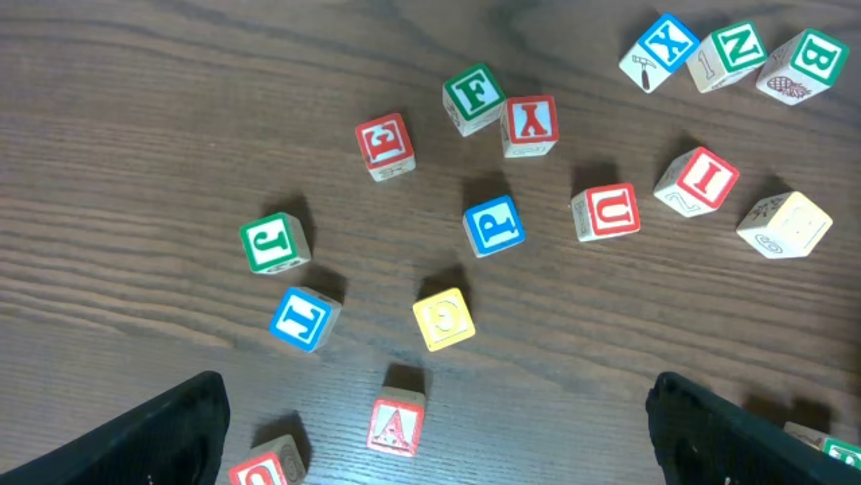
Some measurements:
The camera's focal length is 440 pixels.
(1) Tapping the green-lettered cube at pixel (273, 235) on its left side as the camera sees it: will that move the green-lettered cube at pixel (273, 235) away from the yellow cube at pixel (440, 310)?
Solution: no
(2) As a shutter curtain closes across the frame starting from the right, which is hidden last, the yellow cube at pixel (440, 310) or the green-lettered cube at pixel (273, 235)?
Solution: the green-lettered cube
